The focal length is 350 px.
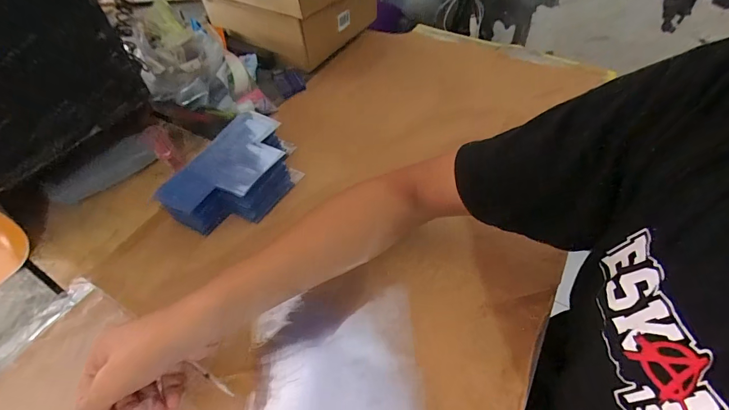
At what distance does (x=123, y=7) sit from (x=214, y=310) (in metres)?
0.482

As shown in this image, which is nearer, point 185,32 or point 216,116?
point 185,32

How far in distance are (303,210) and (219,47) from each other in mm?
324

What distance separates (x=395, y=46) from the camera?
0.755 metres

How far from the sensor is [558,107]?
302 millimetres

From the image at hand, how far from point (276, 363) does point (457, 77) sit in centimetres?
61.8

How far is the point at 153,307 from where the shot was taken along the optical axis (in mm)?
410

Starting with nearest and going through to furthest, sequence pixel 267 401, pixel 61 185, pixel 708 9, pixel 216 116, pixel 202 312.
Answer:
pixel 202 312
pixel 267 401
pixel 61 185
pixel 216 116
pixel 708 9

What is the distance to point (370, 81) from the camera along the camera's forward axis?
0.730m

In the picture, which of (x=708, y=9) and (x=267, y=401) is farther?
(x=708, y=9)

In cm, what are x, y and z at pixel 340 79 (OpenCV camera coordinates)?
(-4.8, -25.5, 71.2)

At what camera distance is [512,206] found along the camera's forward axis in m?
0.344

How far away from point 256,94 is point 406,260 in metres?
0.412

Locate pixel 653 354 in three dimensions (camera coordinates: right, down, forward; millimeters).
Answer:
(175, 90, 211)

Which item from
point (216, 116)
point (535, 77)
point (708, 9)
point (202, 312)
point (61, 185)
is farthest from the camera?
point (708, 9)

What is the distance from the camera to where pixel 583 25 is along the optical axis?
3.287 ft

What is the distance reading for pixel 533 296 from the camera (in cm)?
38.8

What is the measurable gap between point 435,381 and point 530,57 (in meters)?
0.663

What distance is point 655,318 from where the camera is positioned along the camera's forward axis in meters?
0.207

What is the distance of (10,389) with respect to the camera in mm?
355

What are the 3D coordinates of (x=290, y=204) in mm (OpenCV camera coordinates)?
(-103, -1, 490)

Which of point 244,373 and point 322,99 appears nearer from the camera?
point 244,373

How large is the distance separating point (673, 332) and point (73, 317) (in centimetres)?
55.1
